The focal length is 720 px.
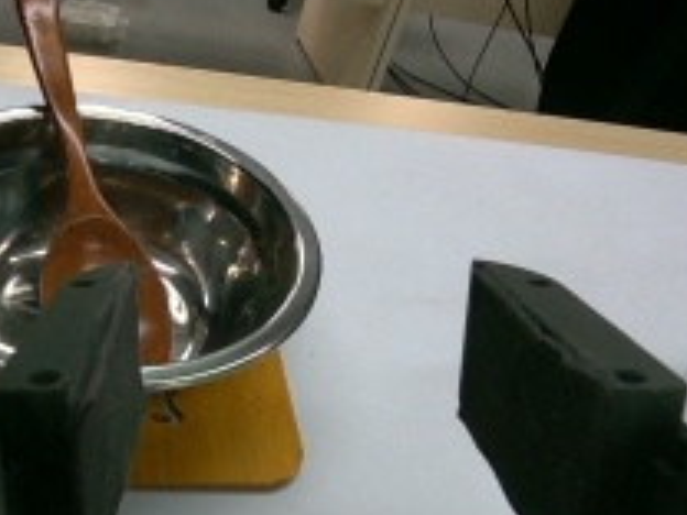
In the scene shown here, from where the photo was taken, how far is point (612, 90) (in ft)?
5.542

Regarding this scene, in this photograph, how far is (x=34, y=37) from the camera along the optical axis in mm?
257

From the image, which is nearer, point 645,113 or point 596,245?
point 596,245

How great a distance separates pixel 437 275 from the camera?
1.105 feet

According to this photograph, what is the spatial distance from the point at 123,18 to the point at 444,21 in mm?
1184

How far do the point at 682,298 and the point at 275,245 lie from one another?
0.792 feet

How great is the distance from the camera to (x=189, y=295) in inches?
10.15

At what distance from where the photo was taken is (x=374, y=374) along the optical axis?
0.899 ft

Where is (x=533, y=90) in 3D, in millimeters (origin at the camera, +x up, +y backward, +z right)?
(543, -2441, 607)

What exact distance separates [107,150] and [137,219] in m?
0.029

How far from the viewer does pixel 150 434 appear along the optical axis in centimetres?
21.6

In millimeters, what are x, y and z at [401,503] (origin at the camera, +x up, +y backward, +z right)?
(-79, -233, 18)

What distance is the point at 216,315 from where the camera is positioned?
0.815ft

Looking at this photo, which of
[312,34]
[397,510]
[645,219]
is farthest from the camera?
[312,34]

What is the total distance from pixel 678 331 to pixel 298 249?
21.8 centimetres

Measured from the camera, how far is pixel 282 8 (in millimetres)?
2470

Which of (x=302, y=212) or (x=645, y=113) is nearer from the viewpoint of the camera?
(x=302, y=212)

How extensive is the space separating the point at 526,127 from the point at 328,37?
1.607 m

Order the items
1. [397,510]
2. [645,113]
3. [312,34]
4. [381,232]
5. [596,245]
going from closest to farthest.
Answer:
[397,510] < [381,232] < [596,245] < [645,113] < [312,34]

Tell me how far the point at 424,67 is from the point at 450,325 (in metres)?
2.150

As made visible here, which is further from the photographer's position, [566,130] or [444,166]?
[566,130]

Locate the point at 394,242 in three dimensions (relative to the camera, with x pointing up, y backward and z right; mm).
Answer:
(7, -347, 23)

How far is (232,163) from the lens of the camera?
0.864 ft
